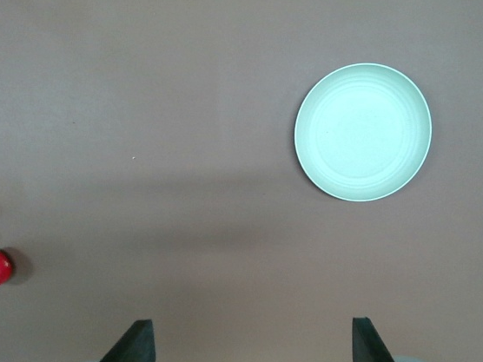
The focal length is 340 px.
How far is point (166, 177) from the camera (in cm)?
60.5
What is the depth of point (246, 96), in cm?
56.9
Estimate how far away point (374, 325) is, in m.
0.652
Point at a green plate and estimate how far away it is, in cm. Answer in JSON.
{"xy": [363, 127], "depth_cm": 56.8}
